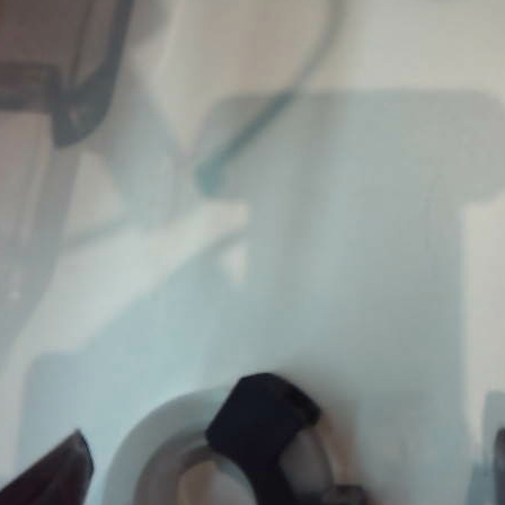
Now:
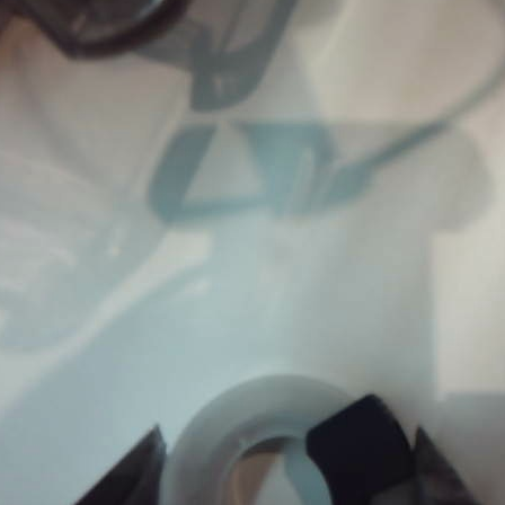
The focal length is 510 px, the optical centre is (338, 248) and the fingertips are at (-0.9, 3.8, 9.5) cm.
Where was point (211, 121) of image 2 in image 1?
[74, 153]
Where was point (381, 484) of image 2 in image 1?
[280, 445]
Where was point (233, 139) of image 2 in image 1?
[95, 165]
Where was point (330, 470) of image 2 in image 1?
[239, 455]
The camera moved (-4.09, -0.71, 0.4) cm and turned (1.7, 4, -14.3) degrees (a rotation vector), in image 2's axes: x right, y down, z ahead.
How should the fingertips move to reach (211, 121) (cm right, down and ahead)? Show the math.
In image 1: (74, 153)
Lens distortion: small
Without the rotation = (74, 153) rotated by (-1.7, -4, 14.3) degrees = (61, 97)
Shift in x = 61 - 211 = -150 px
Pixels from centre = 61 - 338 = -277 px
Depth = (focal length · move right - pixels from centre · move ahead) / shift = (510 · (-4.09) - (-277) · 0.4) / (-150) = (-2085.9 - (-110.8)) / (-150) = -1975.1 / (-150) = 13.2 cm
Right of the camera = (x - centre x) · depth / focal length = (211 - 338) · 13.2 / 510 = -3.3 cm
Down from the camera = (y - centre y) · depth / focal length = (121 - 248) · 13.2 / 510 = -3.3 cm
From the fingertips = (right, down, depth) - fingertips = (-3.3, -3.3, 13.2) - (-0.9, 3.8, 9.5) = (-2.4, -7.1, 3.7) cm
Between the fingers? no
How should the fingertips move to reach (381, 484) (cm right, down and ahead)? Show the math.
In image 1: (280, 445)
Lens distortion: small
Without the rotation = (280, 445) rotated by (-1.7, -4, 14.3) degrees = (193, 440)
Shift in x = 193 - 381 = -188 px
Pixels from centre = 193 - 338 = -145 px
Depth = (focal length · move right - pixels from centre · move ahead) / shift = (510 · (-4.09) - (-145) · 0.4) / (-188) = (-2085.9 - (-58)) / (-188) = -2027.9 / (-188) = 10.8 cm
Right of the camera = (x - centre x) · depth / focal length = (381 - 338) · 10.8 / 510 = 0.9 cm
Down from the camera = (y - centre y) · depth / focal length = (484 - 248) · 10.8 / 510 = 5.0 cm
From the fingertips = (right, down, depth) - fingertips = (0.9, 5.0, 10.8) - (-0.9, 3.8, 9.5) = (1.8, 1.2, 1.3) cm
Between the fingers? maybe
